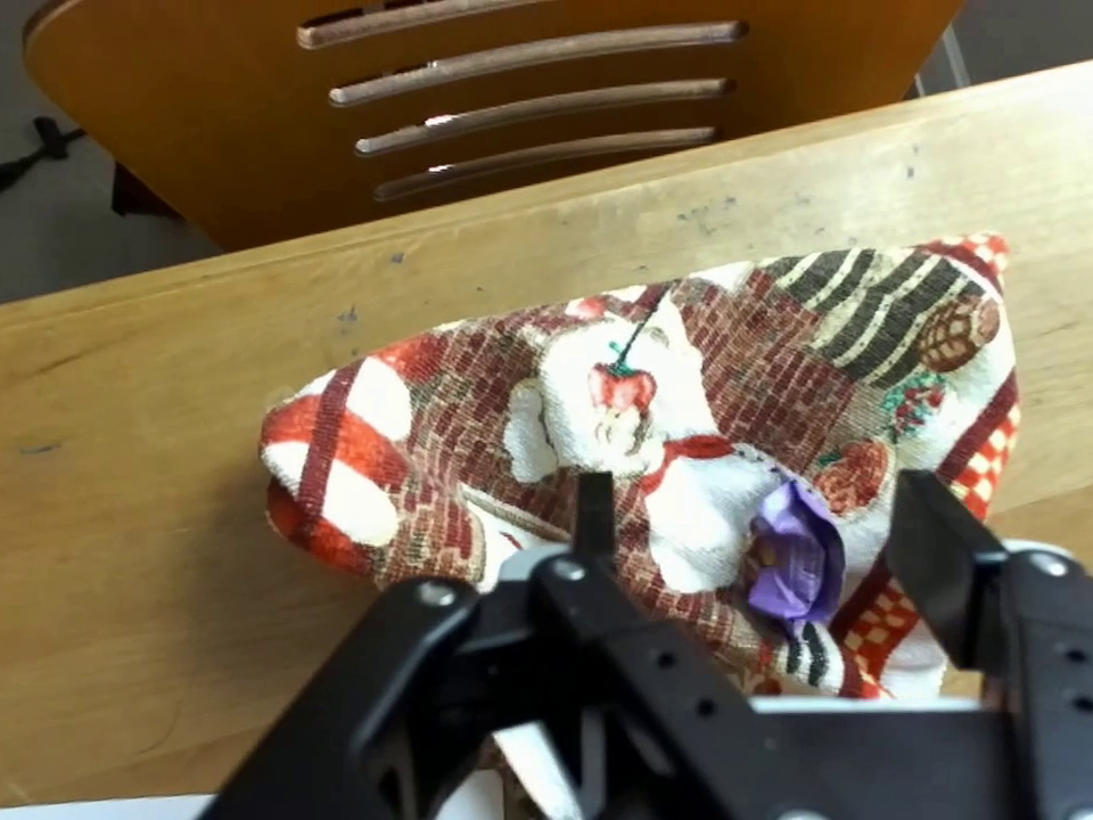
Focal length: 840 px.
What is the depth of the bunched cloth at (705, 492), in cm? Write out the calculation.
Physical span: about 25.4 cm
Edges: (285, 538), (1006, 460)
Span in the image = sqrt((1006 - 285)^2 + (538 - 460)^2) = 725 px
Depth = focal length * physical span / span in the image = 840 * 25.4 / 725 = 29.4 cm
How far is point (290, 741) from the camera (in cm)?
9.0
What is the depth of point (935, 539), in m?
0.15
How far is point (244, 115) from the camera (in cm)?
39.0
